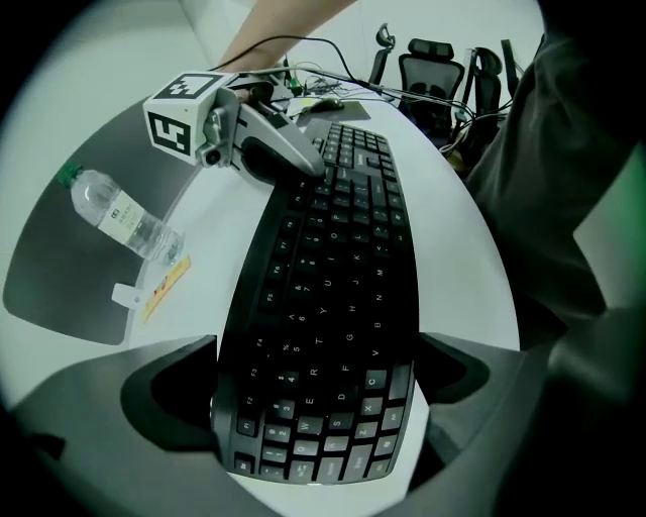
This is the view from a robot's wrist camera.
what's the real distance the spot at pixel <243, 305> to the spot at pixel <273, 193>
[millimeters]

They're about 98 mm apart.

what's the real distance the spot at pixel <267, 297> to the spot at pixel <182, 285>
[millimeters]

They're about 181 mm apart.

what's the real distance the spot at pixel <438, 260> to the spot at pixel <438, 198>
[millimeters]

They're about 95 mm apart.

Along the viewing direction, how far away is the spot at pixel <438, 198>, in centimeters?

16.7 cm or so.

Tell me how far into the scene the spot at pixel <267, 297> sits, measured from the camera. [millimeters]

I'd estimate 103 mm.

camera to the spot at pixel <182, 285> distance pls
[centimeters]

17.3 cm.

